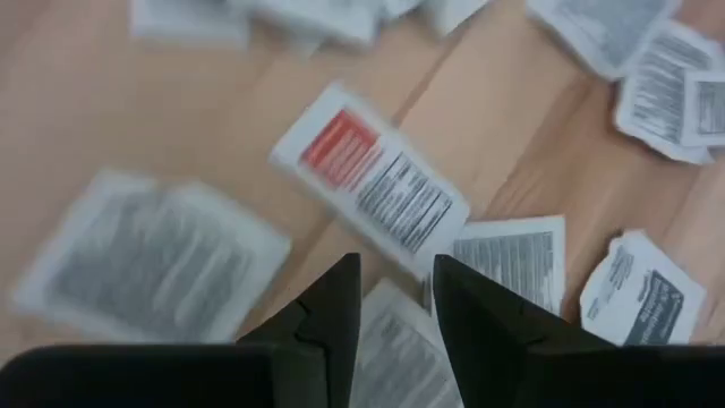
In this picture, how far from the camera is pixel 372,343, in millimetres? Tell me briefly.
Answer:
The depth of pixel 372,343 is 118 mm.
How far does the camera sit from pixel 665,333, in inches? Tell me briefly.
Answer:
The range from the camera to pixel 665,333 is 6.0 in.
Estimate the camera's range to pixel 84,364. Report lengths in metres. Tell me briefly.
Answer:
The distance from the camera to pixel 84,364 is 0.035 m.
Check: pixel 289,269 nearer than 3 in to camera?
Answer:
No.
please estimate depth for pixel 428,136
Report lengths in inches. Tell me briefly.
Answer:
Looking through the camera, pixel 428,136 is about 4.9 in away.
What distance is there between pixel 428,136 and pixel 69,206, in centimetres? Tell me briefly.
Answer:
The distance from pixel 428,136 to pixel 69,206 is 10.6 cm.
